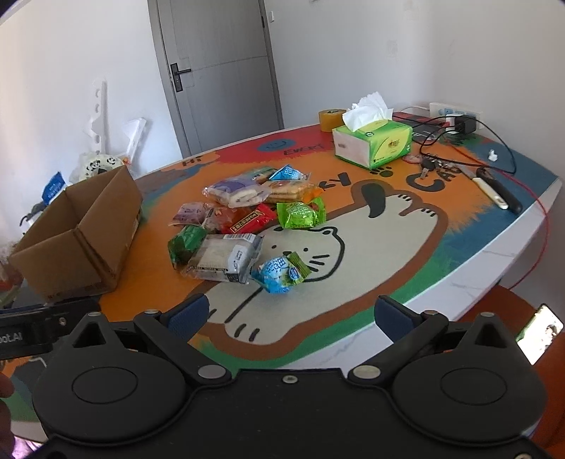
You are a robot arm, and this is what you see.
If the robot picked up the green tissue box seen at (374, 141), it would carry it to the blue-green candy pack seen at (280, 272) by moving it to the left in the frame.
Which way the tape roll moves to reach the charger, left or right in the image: right.
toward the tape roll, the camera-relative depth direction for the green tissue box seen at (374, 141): farther
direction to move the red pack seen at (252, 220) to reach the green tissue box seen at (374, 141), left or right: right
